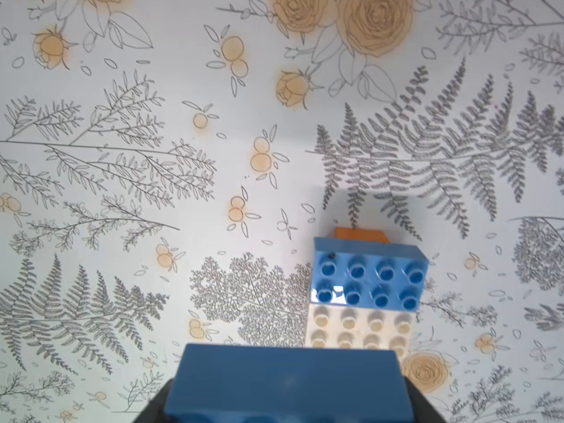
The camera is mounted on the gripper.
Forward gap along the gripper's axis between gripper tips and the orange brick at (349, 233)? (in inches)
4.4 in
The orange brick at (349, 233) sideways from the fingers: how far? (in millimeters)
42 mm to the right
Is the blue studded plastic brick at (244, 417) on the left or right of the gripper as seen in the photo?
Left
